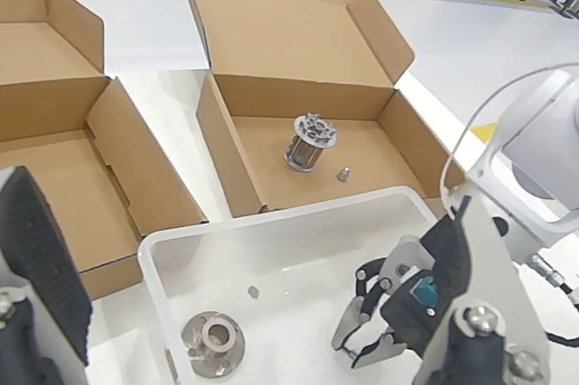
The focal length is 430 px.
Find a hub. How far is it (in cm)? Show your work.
Location: (213, 341)
Edges: (204, 312), (225, 377)
Size in the image = √((225 - 204)² + (377 - 312)²) = 68 px
Real size ≈ 5.8 cm
Depth = focal length · real size / size in the image = 430 · 5.8 / 68 = 36.7 cm
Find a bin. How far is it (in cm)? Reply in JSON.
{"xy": [283, 217], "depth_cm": 39.2}
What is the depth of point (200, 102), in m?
0.56
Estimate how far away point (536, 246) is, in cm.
30.3
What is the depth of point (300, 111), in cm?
62.9
